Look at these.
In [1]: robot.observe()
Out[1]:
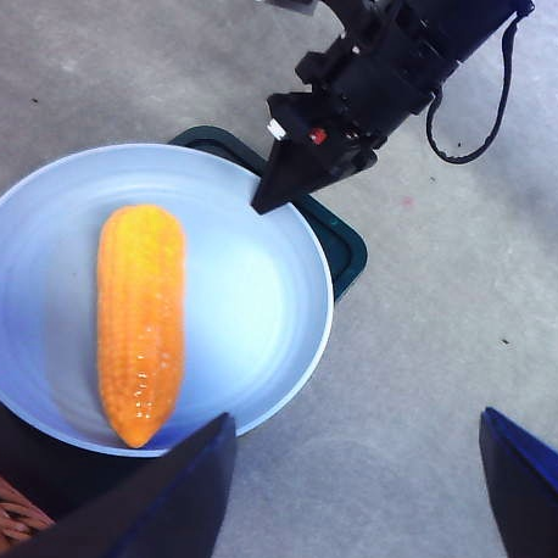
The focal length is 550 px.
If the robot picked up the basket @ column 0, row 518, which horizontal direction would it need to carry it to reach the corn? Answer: right
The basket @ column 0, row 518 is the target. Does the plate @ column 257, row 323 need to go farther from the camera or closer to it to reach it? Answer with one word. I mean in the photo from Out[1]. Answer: closer
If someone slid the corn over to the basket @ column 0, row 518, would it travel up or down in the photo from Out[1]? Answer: down
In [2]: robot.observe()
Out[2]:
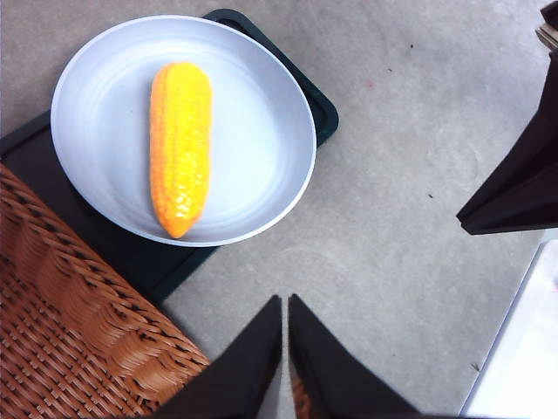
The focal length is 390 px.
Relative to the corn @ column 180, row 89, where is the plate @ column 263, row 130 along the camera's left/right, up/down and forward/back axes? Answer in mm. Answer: 59 to the right, then 19 down, then 62 forward
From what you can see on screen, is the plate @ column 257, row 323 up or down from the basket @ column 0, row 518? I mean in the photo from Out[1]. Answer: up
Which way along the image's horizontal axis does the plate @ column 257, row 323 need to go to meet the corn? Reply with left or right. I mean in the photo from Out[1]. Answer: left
